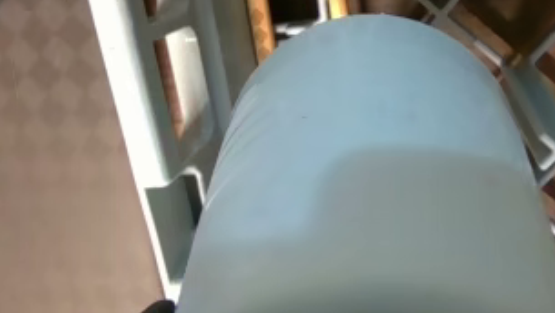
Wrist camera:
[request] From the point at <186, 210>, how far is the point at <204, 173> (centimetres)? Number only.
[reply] 1.2
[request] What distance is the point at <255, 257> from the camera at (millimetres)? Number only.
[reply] 75
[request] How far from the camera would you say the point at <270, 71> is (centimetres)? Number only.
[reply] 11.9
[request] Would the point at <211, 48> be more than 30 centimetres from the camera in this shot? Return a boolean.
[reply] false
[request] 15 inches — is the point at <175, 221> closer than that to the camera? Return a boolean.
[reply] true
